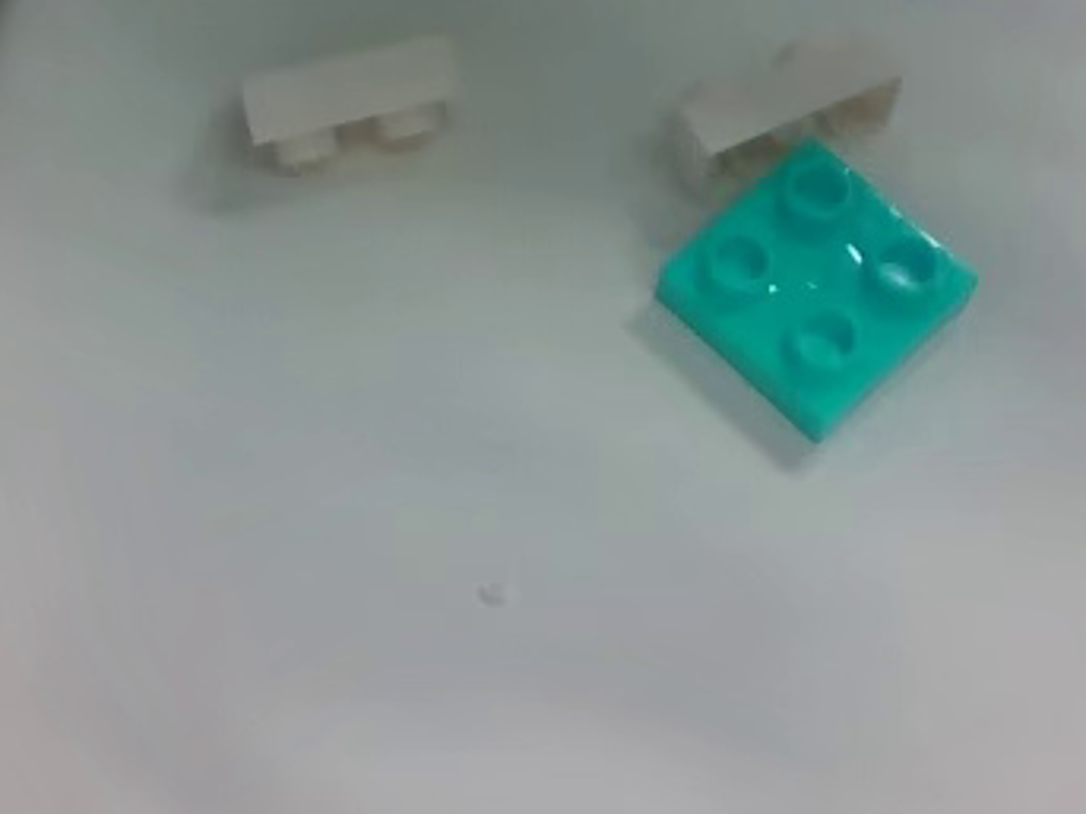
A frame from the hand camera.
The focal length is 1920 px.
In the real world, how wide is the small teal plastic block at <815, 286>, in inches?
1.2 inches
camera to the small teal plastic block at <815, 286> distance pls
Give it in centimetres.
26.9 centimetres
